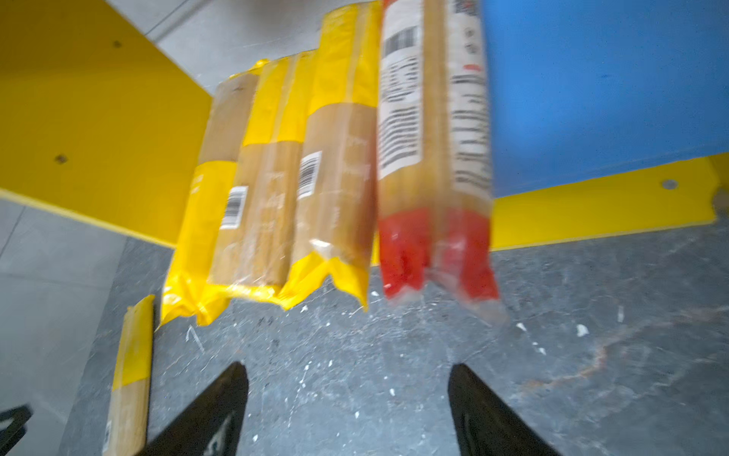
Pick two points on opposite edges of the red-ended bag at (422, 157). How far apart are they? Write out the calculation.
Real size: about 7.2 cm
Edges: (377, 160), (491, 154)
Size in the image = sqrt((491 - 377)^2 + (160 - 154)^2) = 114 px
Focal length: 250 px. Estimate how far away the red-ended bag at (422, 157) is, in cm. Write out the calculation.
Distance = focal length * real size / size in the image = 250 * 7.2 / 114 = 15.8 cm
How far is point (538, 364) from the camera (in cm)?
24.2
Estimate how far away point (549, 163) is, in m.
0.163
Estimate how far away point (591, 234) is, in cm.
24.8
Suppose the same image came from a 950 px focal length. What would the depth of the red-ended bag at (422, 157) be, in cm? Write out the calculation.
Distance = focal length * real size / size in the image = 950 * 7.2 / 114 = 60.0 cm
